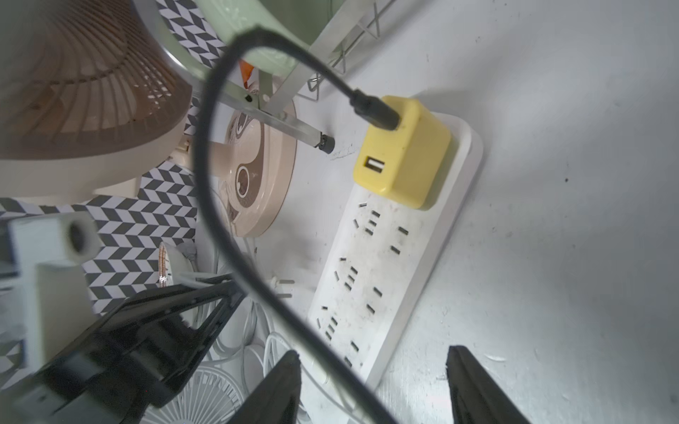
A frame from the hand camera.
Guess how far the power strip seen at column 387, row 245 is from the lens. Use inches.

5.9 in

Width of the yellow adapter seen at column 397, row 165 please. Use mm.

39 mm

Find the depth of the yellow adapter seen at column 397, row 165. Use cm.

10.0 cm

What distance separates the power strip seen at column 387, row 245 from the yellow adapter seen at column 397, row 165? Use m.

0.062 m

